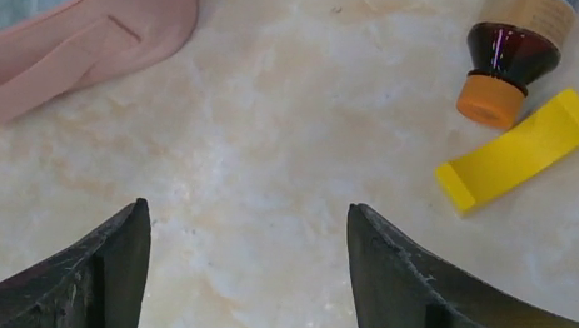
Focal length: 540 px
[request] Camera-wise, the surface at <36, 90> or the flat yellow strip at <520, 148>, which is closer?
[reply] the flat yellow strip at <520, 148>
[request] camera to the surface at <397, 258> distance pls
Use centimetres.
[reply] approx. 10.4 centimetres
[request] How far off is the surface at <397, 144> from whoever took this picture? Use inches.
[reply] approx. 11.9 inches
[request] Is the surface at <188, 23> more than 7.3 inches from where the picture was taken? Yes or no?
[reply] yes
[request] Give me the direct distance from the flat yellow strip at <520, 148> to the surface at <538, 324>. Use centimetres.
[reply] approx. 21.8 centimetres
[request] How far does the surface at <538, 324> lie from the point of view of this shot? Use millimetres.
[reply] approx. 73 millimetres
